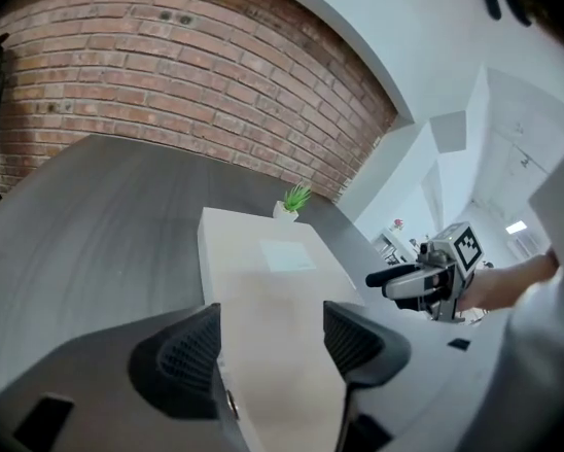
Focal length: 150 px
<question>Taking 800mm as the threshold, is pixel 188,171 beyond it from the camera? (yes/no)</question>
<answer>No</answer>
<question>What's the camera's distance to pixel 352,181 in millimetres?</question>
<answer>937mm</answer>
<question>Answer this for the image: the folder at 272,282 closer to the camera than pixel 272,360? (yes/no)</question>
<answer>No</answer>
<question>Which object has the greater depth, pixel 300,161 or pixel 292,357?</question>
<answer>Pixel 300,161</answer>
